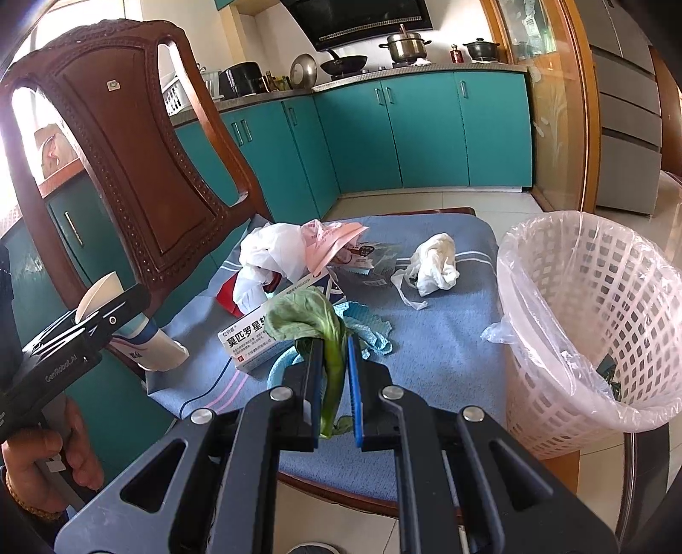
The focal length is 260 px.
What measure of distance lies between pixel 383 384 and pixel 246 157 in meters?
1.03

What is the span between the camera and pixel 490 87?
950 mm

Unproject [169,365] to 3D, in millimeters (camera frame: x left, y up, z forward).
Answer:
(137, -73, 174)

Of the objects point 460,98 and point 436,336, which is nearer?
point 436,336

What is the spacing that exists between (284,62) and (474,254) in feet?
7.11

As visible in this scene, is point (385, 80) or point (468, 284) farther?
point (385, 80)

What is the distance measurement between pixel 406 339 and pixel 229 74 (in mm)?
1601

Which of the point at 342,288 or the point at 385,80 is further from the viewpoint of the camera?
the point at 385,80

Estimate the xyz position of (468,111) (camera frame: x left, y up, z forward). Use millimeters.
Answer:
(-717, 904, 1099)

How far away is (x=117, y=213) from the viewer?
0.25 metres

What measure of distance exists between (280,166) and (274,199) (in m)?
0.17

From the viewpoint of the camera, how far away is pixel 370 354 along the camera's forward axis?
231 mm

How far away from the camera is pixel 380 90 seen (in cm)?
119.0

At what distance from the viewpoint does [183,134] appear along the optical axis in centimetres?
61.9

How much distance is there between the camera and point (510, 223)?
3.522ft

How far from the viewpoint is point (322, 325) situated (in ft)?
0.41

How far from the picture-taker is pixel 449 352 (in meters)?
0.20

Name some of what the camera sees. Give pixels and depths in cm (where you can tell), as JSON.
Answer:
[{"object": "white lattice waste basket", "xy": [597, 324]}, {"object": "wadded white tissue", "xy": [435, 264], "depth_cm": 24.5}, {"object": "green vegetable leaf", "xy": [311, 324], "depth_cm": 13.0}, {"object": "white medicine box", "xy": [256, 341], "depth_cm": 24.5}, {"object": "crumpled light blue wrapper", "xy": [367, 328], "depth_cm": 23.8}]
